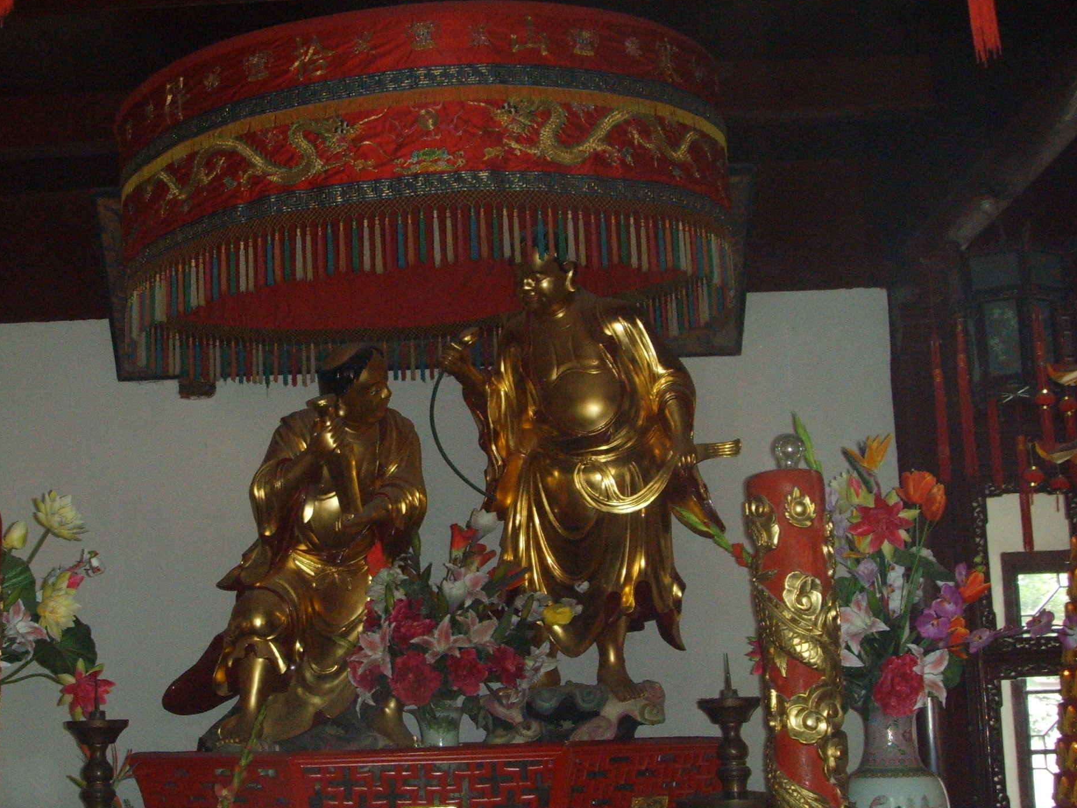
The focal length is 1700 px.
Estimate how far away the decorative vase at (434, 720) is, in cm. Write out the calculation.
Edges: (412, 713), (462, 713)
Real size ≈ 14.0 cm
Size in pixels = 462 - 412 = 50 px
Distance from the camera = focal length · real size / size in pixels = 1700 · 14.0 / 50 = 476.0 cm
